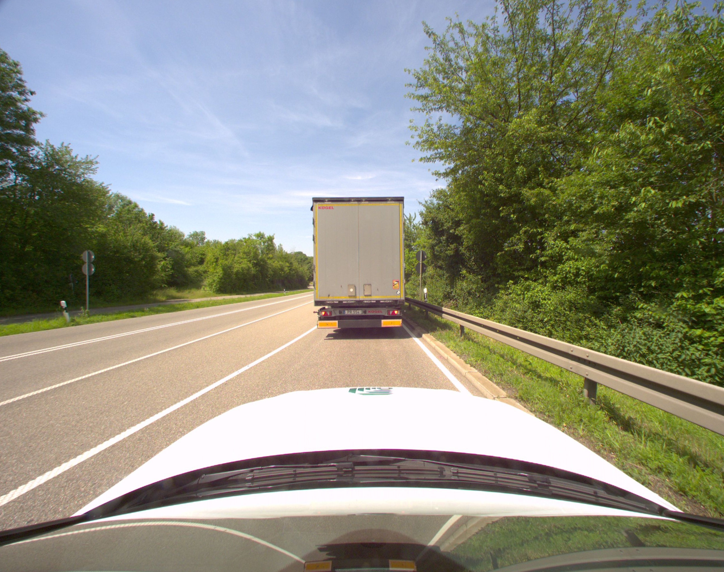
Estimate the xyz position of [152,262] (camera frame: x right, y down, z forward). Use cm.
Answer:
(-2161, -214, 2727)

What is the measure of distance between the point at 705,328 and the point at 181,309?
2296cm

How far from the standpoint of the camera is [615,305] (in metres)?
5.59

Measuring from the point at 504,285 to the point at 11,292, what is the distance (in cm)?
2660

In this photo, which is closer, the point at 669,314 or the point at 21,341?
the point at 669,314

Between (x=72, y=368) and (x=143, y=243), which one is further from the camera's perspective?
(x=143, y=243)

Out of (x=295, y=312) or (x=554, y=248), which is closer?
(x=554, y=248)

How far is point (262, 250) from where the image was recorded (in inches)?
2598

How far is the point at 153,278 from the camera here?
28313 millimetres

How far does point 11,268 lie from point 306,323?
19.4 m

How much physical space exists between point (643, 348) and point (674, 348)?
13.4 inches

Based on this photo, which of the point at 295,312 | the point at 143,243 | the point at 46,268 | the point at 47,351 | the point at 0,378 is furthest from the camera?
the point at 143,243

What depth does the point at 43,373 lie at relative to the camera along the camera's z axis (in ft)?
16.3

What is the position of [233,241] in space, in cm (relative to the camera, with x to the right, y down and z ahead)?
(-3554, -1136, 7195)

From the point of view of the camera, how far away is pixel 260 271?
55583 millimetres

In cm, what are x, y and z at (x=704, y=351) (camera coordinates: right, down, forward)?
(488, 96, 392)

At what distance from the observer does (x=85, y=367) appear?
5262 millimetres

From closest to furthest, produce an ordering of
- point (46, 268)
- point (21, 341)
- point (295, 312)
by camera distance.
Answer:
point (21, 341)
point (295, 312)
point (46, 268)

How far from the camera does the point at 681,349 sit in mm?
4129

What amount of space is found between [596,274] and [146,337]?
12521 mm

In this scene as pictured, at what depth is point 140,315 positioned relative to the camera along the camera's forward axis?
48.2 feet

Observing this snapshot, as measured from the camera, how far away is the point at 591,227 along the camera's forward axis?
216 inches

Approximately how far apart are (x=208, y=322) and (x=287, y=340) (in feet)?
20.5
